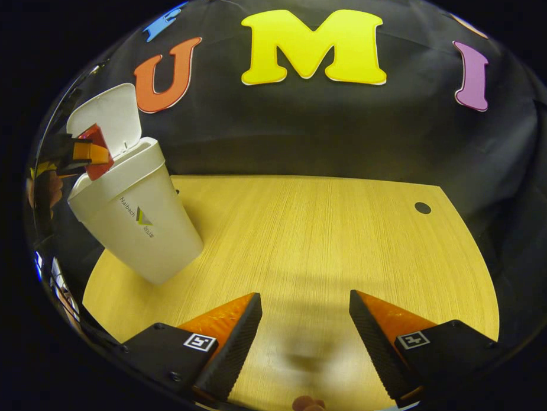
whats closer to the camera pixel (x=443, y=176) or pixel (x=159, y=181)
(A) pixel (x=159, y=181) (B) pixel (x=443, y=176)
(A) pixel (x=159, y=181)

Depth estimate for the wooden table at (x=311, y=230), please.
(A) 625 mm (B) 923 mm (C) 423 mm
(C) 423 mm

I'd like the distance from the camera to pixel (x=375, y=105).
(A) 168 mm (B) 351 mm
(B) 351 mm

